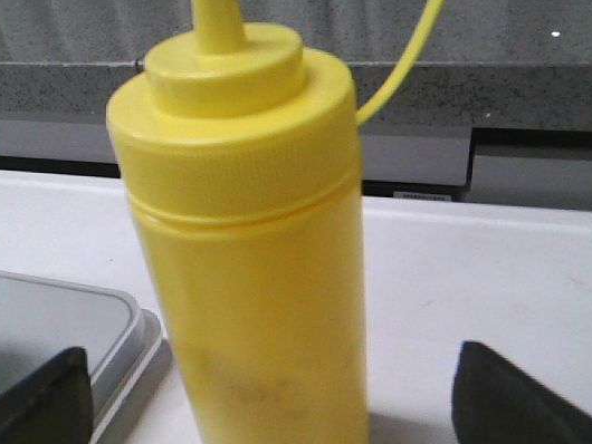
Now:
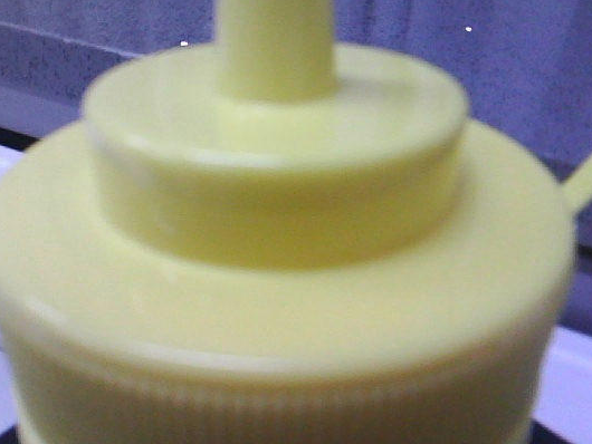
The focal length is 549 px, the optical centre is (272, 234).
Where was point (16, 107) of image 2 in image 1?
[35, 132]
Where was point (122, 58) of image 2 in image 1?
[111, 68]
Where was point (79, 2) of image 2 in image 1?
[70, 38]
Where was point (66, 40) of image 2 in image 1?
[65, 65]
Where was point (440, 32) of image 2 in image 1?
[367, 0]
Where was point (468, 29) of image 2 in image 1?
out of view
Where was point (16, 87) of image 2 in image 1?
[32, 114]
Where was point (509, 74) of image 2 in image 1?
hidden
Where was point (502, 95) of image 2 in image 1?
hidden
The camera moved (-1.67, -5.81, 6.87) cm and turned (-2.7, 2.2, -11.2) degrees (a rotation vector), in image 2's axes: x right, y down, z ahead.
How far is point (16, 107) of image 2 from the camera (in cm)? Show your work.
Match in image 1: (35, 132)
Lens distortion: small
Corrected for the turn = (35, 132) rotated by (2.7, -2.2, 11.2) degrees = (34, 55)
Disparity in y = 55 - 107 = -52 px
Pixels from centre = 55 - 234 = -179 px
Depth = (focal length * move down - pixels from centre * move ahead) / disparity = (549 * (-5.81) - (-179) * 6.87) / (-52) = (-3189.69 - (-1229.73)) / (-52) = -1959.96 / (-52) = 37.7 cm
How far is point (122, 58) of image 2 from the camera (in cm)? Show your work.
Match in image 1: (111, 68)
Lens distortion: small
Corrected for the turn = (111, 68) rotated by (2.7, -2.2, 11.2) degrees = (124, 6)
Disparity in y = 6 - 58 = -52 px
Pixels from centre = 6 - 234 = -228 px
Depth = (focal length * move down - pixels from centre * move ahead) / disparity = (549 * (-5.81) - (-228) * 6.87) / (-52) = (-3189.69 - (-1566.36)) / (-52) = -1623.33 / (-52) = 31.2 cm
